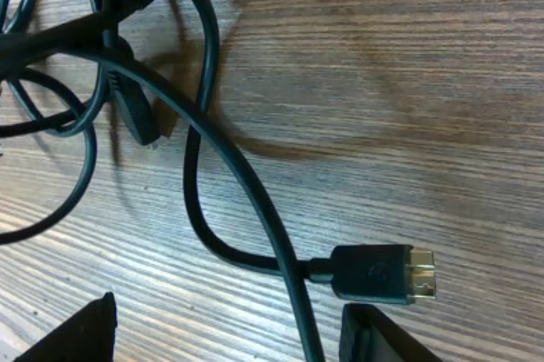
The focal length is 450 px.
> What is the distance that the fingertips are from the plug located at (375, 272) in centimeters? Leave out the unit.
4.5
